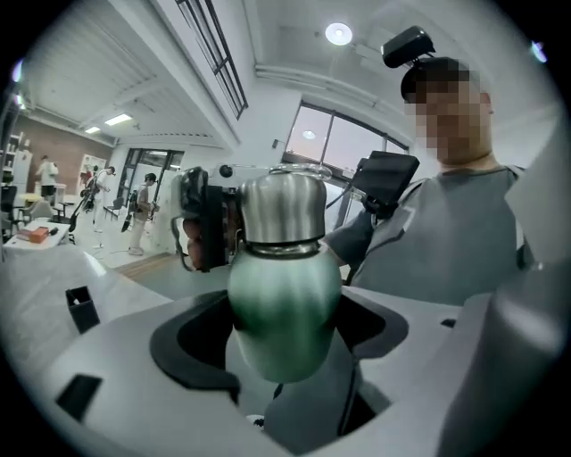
The depth of the surface at [160, 238] is 2.4 metres.
The camera is separated from the surface at [371, 125] by 2.9 metres.
The image puts the surface at [246, 117] at a depth of 2.7 metres.
From the viewpoint of this photo, the surface at [249, 153] is 2.8 metres away.
The segment joining the surface at [250, 160] and the surface at [246, 117] has a length of 1.2 metres.
The scene depth at the surface at [330, 221] is 3.1 metres.
